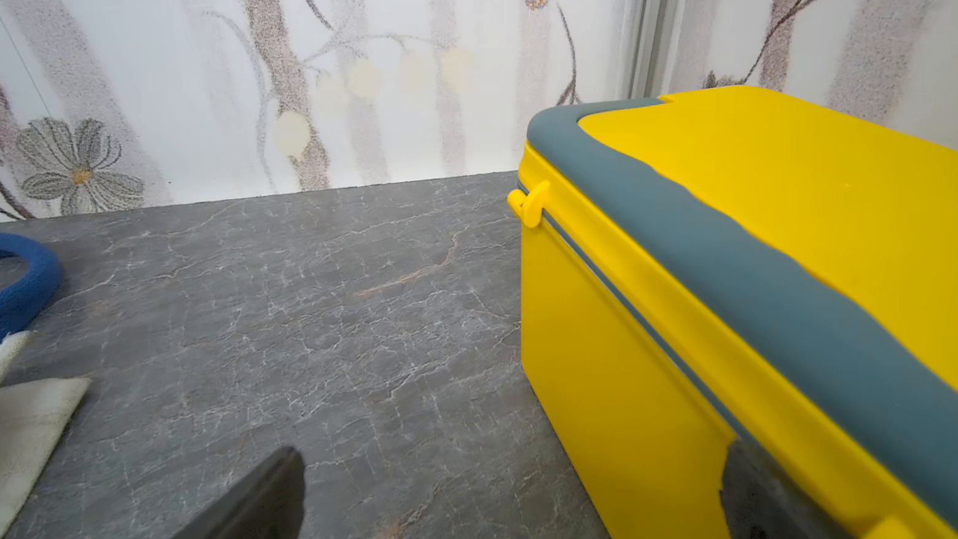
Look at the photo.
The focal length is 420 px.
Work out how far left or right the blue handle is from the claw. (Unit: centimetres) Left by 34.8 cm.
What's the depth to the blue handle in centimetres? 29.4 cm.
